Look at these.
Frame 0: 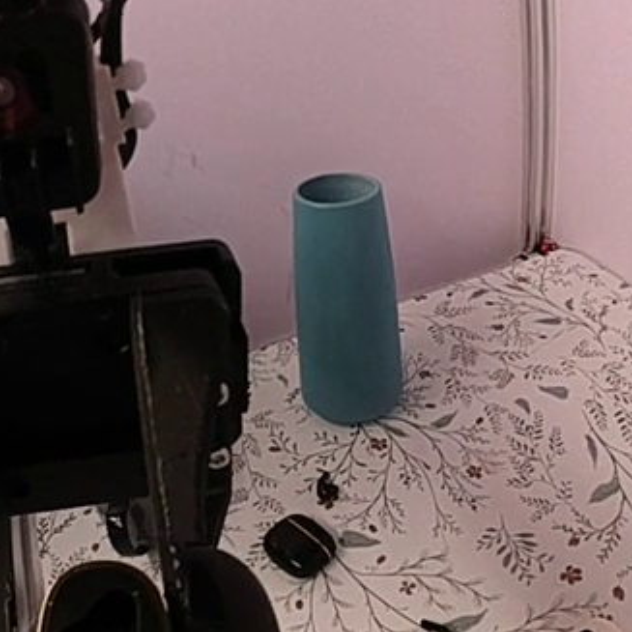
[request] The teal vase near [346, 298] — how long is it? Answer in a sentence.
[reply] The physical length of the teal vase near [346, 298] comes to roughly 224 mm.
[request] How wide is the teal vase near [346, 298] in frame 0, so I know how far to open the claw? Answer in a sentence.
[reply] The teal vase near [346, 298] in frame 0 is roughly 88 mm across.
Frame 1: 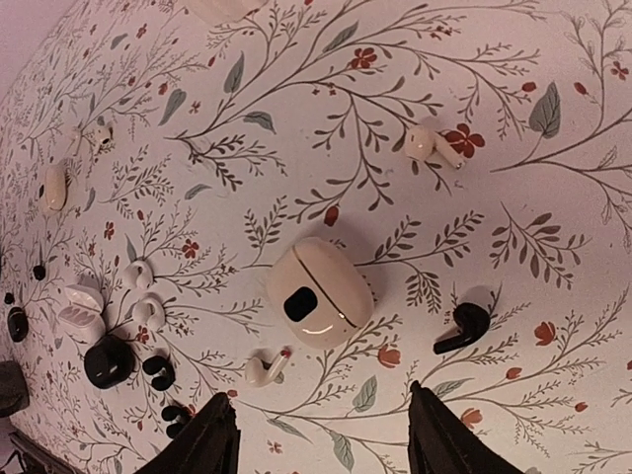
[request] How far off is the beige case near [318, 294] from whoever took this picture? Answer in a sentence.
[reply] From the look of it, the beige case near [318, 294] is 153 mm from the camera.
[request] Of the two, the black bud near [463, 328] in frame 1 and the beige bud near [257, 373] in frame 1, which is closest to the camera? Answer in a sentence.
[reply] Between the black bud near [463, 328] in frame 1 and the beige bud near [257, 373] in frame 1, the lens is nearest to the black bud.
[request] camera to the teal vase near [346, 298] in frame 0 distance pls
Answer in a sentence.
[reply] The teal vase near [346, 298] in frame 0 sits 525 mm from the camera.
